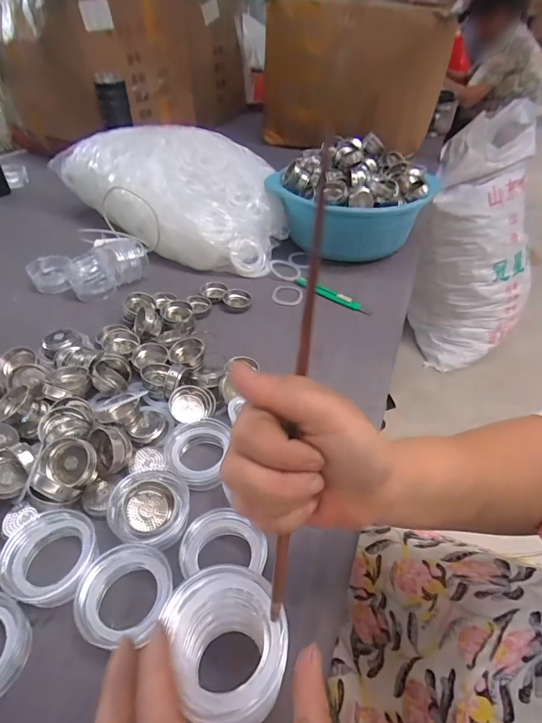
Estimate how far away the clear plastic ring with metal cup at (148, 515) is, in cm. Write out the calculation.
Opposite edges: (107, 510), (189, 510)
Real span ≈ 7.4 cm
Span in pixels = 189 - 107 = 82 px
Focal length ≈ 390 px
Depth = focal length × real span / span in pixels = 390 × 7.4 / 82 = 35.2 cm
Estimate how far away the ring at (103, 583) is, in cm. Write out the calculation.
Opposite edges: (115, 547), (115, 648)
Real span ≈ 7.8 cm
Span in pixels = 648 - 547 = 101 px
Depth = focal length × real span / span in pixels = 390 × 7.8 / 101 = 30.1 cm
